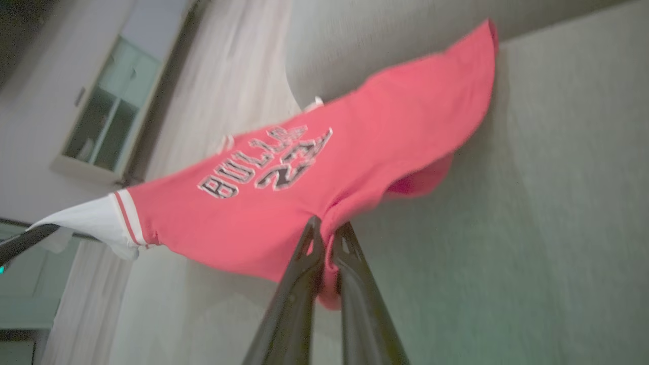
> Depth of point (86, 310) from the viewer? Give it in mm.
1697 millimetres
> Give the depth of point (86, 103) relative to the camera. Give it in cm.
166.6 centimetres
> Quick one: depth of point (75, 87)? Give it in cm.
177.2 centimetres
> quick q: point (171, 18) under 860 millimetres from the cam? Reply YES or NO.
NO
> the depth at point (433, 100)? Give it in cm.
20.7 centimetres
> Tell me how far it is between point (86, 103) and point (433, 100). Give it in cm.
235.4 centimetres
